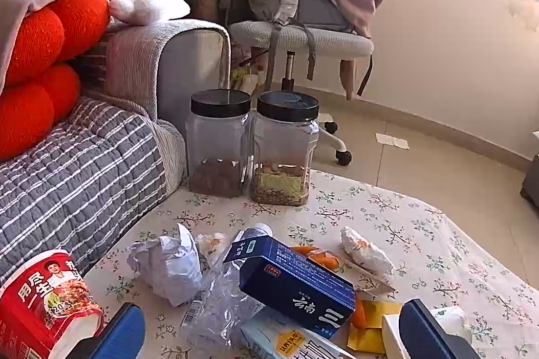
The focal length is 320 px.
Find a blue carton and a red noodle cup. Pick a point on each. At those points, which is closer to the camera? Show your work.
Blue carton: pixel (317, 298), depth ≈ 27.9 cm
Red noodle cup: pixel (43, 308), depth ≈ 21.2 cm
Comparison: 21.2 < 27.9
Closer: red noodle cup
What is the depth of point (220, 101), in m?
0.433
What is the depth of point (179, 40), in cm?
41.4
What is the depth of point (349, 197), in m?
0.532
